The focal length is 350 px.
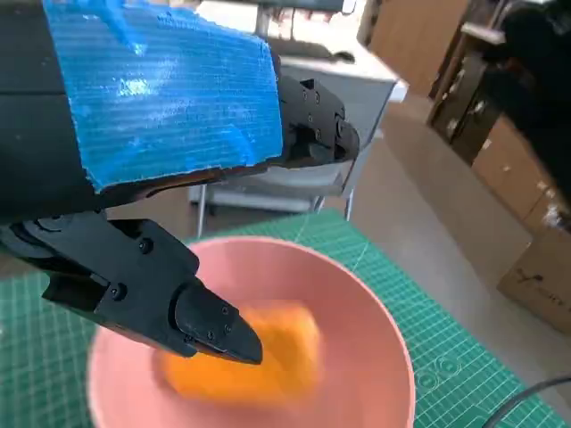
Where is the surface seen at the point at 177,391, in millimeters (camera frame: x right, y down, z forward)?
(-68, 112, 222)

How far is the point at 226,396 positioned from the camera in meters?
0.206

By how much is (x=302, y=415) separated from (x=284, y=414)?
0.49 inches

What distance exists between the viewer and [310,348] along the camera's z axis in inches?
8.31

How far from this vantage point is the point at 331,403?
0.806ft

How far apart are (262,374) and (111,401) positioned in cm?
8.2

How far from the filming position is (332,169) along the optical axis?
101.7cm

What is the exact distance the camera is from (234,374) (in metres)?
0.205

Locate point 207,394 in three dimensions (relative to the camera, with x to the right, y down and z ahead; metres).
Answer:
(-0.046, 0.106, 0.207)

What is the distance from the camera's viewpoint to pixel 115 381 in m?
0.195

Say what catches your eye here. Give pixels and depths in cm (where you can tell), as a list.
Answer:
- bread (290, 358): 20.9 cm
- blue tape (161, 99)

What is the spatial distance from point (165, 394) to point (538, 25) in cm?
28.1

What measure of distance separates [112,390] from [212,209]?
1.314m

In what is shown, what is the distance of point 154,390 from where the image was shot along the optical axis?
217mm

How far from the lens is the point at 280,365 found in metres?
0.208
